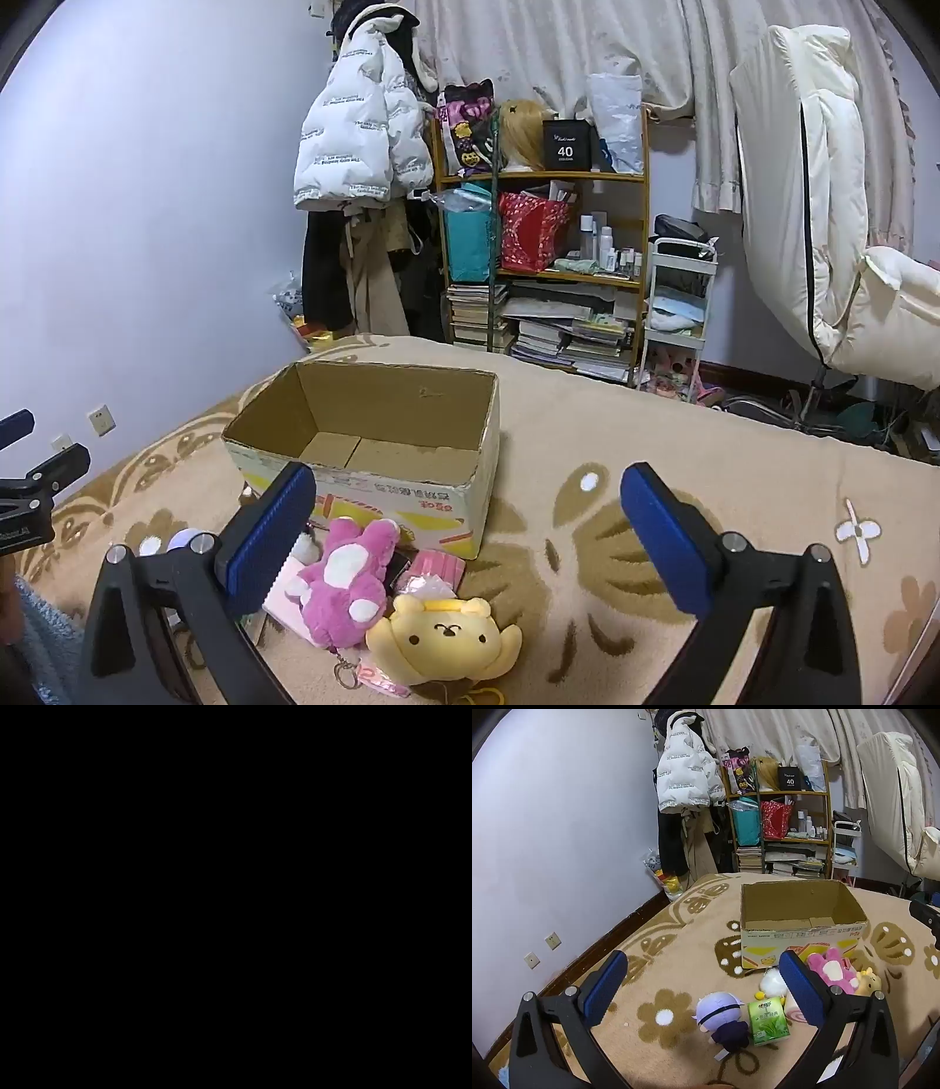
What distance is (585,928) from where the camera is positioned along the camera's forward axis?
99.0 centimetres

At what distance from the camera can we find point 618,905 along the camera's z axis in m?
1.194

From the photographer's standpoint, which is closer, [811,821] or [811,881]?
[811,881]

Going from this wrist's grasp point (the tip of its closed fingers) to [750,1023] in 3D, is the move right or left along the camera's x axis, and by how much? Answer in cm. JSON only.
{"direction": "right", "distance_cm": 7.2}

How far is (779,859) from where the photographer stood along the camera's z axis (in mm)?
1168

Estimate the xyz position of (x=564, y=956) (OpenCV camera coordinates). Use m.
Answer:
(-0.887, 0.361, 0.858)

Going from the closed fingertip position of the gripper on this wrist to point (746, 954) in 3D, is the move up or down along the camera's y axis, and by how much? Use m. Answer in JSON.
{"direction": "down", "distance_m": 0.060}

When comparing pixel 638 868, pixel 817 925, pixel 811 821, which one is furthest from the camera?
pixel 638 868

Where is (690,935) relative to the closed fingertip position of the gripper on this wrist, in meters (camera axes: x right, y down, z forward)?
(-0.031, 0.054, 0.311)

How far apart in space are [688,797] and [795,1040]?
3.398ft

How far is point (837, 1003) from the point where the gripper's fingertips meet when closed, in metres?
0.098

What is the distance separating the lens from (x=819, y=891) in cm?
35.3

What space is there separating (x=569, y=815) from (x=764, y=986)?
1225 millimetres

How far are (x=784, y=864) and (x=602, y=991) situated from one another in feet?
4.275

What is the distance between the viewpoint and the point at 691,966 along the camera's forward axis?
0.362m

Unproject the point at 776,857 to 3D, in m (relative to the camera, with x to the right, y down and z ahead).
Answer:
(0.518, -0.298, 1.176)

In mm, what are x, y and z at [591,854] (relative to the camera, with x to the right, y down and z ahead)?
(-706, -289, 955)

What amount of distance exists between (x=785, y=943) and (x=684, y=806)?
88.0 centimetres

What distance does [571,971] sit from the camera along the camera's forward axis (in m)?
0.877

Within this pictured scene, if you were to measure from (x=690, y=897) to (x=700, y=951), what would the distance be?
28.2cm

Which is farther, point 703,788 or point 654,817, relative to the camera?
point 654,817

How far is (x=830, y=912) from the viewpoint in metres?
0.376

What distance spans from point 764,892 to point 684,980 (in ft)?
0.832

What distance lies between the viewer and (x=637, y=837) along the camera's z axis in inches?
47.49

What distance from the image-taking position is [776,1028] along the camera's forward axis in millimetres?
195

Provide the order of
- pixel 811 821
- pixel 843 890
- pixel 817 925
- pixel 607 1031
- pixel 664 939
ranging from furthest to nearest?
pixel 811 821 → pixel 664 939 → pixel 817 925 → pixel 843 890 → pixel 607 1031

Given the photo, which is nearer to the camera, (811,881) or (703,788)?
(811,881)
